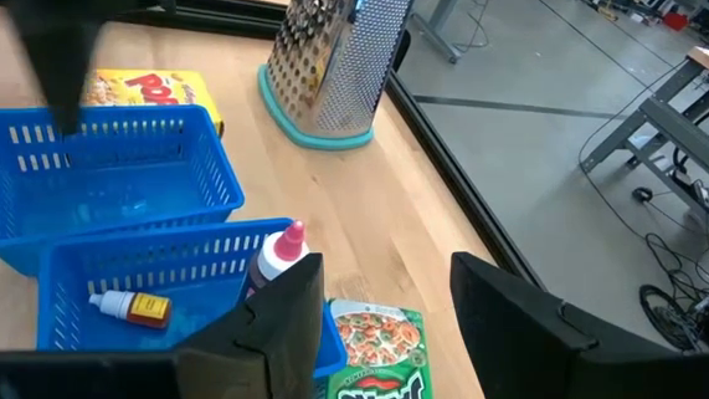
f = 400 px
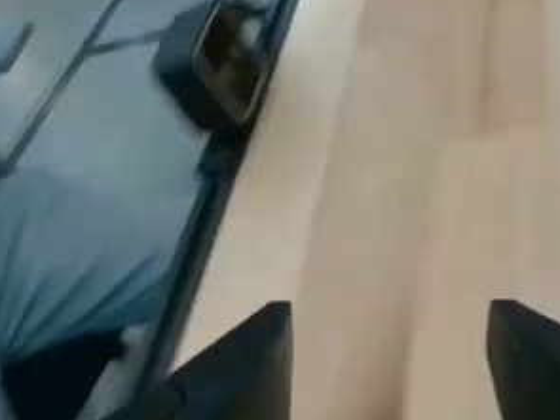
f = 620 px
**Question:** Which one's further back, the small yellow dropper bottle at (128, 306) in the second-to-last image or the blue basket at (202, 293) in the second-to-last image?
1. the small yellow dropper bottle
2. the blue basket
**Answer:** 2. the blue basket

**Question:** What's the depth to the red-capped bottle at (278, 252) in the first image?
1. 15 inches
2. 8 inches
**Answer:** 2. 8 inches

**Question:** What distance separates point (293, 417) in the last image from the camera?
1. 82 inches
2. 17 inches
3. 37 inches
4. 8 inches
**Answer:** 4. 8 inches

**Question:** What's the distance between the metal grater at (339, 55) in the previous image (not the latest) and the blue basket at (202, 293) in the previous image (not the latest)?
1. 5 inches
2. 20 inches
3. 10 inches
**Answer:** 3. 10 inches

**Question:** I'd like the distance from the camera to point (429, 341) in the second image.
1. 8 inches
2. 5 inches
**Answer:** 1. 8 inches

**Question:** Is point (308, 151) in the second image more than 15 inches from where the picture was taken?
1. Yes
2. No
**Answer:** 2. No

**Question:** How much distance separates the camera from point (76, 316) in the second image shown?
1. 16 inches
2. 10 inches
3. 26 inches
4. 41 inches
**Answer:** 3. 26 inches

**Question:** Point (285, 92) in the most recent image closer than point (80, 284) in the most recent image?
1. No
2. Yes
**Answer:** 2. Yes

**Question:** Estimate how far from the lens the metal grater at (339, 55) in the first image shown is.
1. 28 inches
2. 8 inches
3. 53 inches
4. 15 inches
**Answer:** 4. 15 inches

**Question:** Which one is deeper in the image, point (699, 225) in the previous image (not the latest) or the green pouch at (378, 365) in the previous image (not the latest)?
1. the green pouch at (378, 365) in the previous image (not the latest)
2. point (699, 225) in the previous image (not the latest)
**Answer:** 2. point (699, 225) in the previous image (not the latest)

